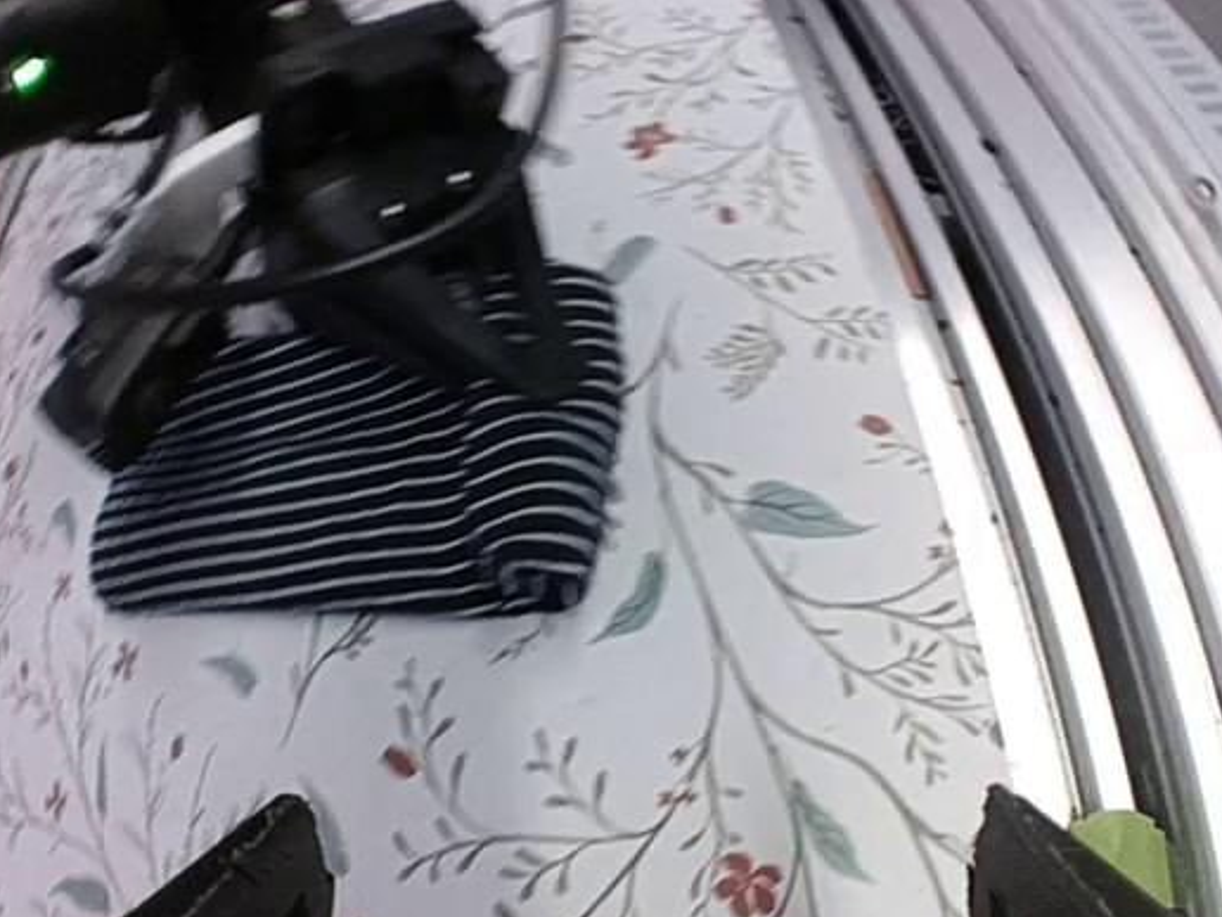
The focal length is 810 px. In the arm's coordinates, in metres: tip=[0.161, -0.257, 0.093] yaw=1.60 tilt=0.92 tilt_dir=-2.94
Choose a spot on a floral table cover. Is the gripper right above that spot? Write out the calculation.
Floral table cover: pixel (687, 797)
Where the gripper would land: (737, 830)
Offset right in the picture ≈ -0.012 m
Offset up in the picture ≈ 0.008 m
Picture right, in the arm's axes = (cos(yaw), sin(yaw)) = (cos(1.60), sin(1.60)) = (-0.029, 1.000)
Picture up, in the arm's axes = (-sin(yaw), cos(yaw)) = (-1.000, -0.029)
Move = offset right × picture right + offset up × picture up = -0.012 × (-0.029, 1.000) + 0.008 × (-1.000, -0.029) = (-0.008, -0.012) m
New position = tip + move = (0.161, -0.257) + (-0.008, -0.012) = (0.153, -0.269) m
Distance to move = √((-0.008)² + (-0.012)²) = 0.014 m
Lined up (within 0.02 m)? 0.014 < 0.02, so yes
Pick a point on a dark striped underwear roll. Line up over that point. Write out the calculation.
Dark striped underwear roll: pixel (318, 477)
Where the gripper would land: (737, 830)
Offset right in the picture ≈ -0.119 m
Offset up in the picture ≈ 0.097 m
Picture right, in the arm's axes = (cos(yaw), sin(yaw)) = (cos(1.60), sin(1.60)) = (-0.029, 1.000)
Picture up, in the arm's axes = (-sin(yaw), cos(yaw)) = (-1.000, -0.029)
Move = offset right × picture right + offset up × picture up = -0.119 × (-0.029, 1.000) + 0.097 × (-1.000, -0.029) = (-0.094, -0.122) m
New position = tip + move = (0.161, -0.257) + (-0.094, -0.122) = (0.067, -0.379) m
Distance to move = √((-0.094)² + (-0.122)²) = 0.154 m
Lined up to begin with (within 0.02 m)? 0.154 ≥ 0.02, so no
